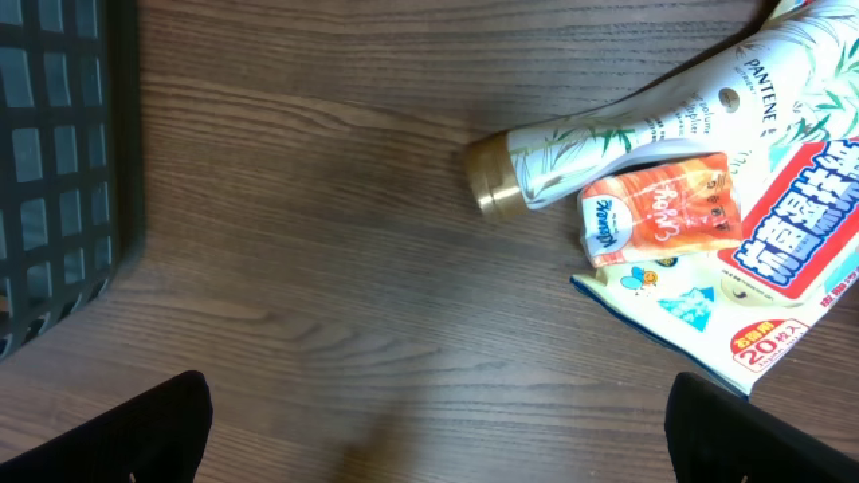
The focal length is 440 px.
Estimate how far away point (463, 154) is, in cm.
28.0
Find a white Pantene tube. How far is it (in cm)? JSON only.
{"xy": [768, 95], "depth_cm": 19.8}
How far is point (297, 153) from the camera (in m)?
0.295
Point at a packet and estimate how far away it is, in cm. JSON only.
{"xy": [661, 212], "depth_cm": 23.3}
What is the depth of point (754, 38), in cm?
21.1
